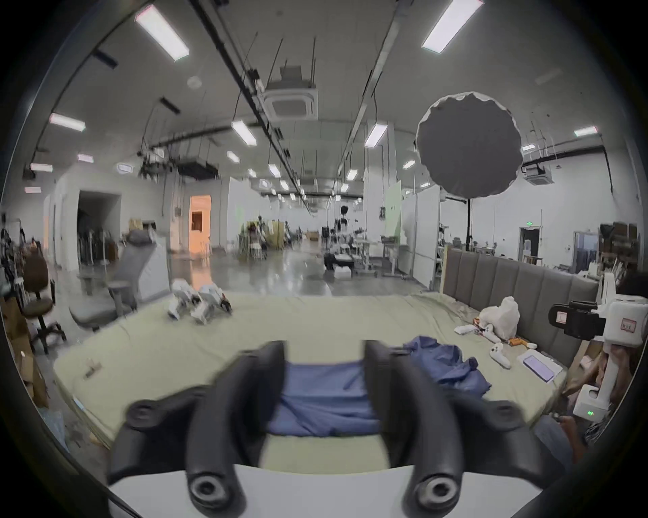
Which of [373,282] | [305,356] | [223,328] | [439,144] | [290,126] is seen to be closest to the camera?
[305,356]

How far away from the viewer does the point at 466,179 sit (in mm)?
1091

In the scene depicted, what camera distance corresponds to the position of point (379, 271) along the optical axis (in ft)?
14.803

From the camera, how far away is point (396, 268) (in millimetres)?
4631

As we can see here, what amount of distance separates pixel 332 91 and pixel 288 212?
498.7 cm

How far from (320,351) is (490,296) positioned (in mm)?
978

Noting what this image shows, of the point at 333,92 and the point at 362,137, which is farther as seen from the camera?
the point at 362,137

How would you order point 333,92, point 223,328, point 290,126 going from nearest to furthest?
point 223,328 → point 333,92 → point 290,126

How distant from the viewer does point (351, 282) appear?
11.527 ft

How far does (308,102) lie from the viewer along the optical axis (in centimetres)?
264.0

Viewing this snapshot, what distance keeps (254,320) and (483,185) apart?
69.17 inches

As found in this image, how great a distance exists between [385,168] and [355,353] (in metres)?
6.746

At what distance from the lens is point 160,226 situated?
5558 millimetres

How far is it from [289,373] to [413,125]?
26.134ft

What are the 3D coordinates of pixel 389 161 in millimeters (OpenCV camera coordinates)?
(2300, -3483, 5948)

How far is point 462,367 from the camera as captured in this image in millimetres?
468

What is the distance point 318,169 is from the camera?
26.888 ft

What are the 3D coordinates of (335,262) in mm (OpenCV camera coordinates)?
(259, 80, 4328)

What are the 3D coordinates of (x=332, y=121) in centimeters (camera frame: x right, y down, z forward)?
(29.3, -503.9, 581.5)

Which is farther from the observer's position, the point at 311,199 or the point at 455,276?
the point at 311,199

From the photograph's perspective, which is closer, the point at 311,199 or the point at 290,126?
the point at 290,126

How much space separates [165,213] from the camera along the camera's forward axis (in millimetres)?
5623

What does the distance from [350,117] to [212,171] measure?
214.78 inches
